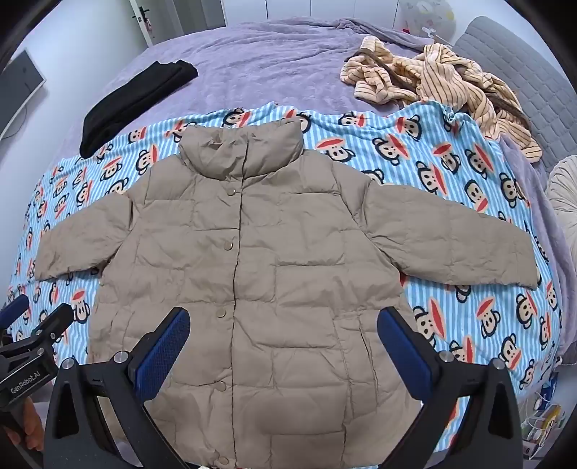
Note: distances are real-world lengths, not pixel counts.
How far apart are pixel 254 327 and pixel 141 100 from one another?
0.728 metres

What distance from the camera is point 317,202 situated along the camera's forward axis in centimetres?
35.1

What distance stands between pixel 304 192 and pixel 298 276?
0.145 m

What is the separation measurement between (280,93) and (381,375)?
0.669 meters

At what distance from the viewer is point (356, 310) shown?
11.23 inches

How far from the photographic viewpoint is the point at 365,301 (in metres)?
0.288

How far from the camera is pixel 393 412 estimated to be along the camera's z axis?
21.8 cm

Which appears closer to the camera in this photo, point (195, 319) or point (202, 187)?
point (195, 319)

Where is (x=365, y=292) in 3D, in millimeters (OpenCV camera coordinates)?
(115, 65, 290)

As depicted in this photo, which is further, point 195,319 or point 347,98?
point 347,98

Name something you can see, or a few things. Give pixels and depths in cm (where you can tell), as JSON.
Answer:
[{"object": "folded black garment", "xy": [137, 101], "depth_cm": 47.4}, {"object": "crumpled orange striped garment", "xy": [444, 83]}, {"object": "tan puffer jacket", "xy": [252, 253], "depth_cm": 32.6}, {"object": "blue striped monkey-print blanket", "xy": [451, 173], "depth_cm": 36.3}, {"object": "purple bedspread", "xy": [271, 65], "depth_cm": 55.6}]

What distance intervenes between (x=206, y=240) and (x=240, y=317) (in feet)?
0.439

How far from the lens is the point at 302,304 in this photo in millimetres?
288

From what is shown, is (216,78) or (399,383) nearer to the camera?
(399,383)

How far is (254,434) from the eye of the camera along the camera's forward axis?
0.209 metres

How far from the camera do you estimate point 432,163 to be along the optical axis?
14.71 inches

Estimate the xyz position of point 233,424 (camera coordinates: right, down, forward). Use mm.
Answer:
(-64, 232, 215)

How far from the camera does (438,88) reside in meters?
0.326
